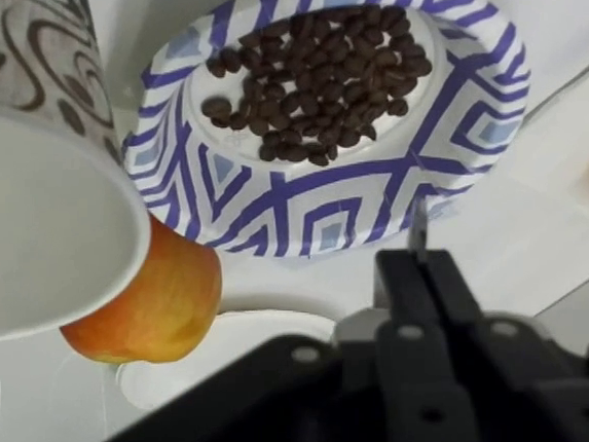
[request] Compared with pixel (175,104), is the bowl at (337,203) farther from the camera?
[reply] Yes.
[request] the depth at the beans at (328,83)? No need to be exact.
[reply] 0.29 meters.
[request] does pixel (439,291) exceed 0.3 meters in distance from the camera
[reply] No.
